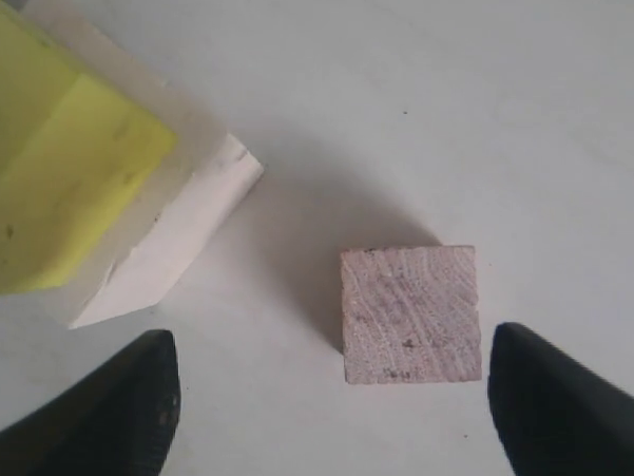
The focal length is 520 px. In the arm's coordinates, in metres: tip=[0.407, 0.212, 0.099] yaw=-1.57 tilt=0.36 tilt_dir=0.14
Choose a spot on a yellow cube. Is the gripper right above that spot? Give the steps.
Yellow cube: at (75, 148)
Where the gripper would land: (338, 312)
Error right in the picture: about -0.061 m
Error up in the picture: about 0.050 m
Picture right, in the arm's axes = (cos(yaw), sin(yaw)) = (cos(-1.57), sin(-1.57)) = (0.001, -1.000)
Picture up, in the arm's axes = (-sin(yaw), cos(yaw)) = (1.000, 0.001)
Move = error right * picture right + error up * picture up = -0.061 * (0.001, -1.000) + 0.050 * (1.000, 0.001) = (0.050, 0.061) m
New position = tip + move = (0.407, 0.212) + (0.050, 0.061) = (0.457, 0.273) m
Distance to move = sqrt(0.050^2 + 0.061^2) = 0.079 m
Lined up (within 0.02 m)? 0.079 >= 0.02, so no
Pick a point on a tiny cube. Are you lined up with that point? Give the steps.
Tiny cube: at (410, 327)
Where the gripper would land: (338, 312)
Error right in the picture: about 0.026 m
Error up in the picture: about -0.004 m
Picture right, in the arm's axes = (cos(yaw), sin(yaw)) = (cos(-1.57), sin(-1.57)) = (0.001, -1.000)
Picture up, in the arm's axes = (-sin(yaw), cos(yaw)) = (1.000, 0.001)
Move = error right * picture right + error up * picture up = 0.026 * (0.001, -1.000) + (-0.004) * (1.000, 0.001) = (-0.004, -0.026) m
New position = tip + move = (0.407, 0.212) + (-0.004, -0.026) = (0.403, 0.186) m
Distance to move = sqrt((-0.004)^2 + (-0.026)^2) = 0.026 m
Lined up (within 0.02 m)? 0.026 >= 0.02, so no
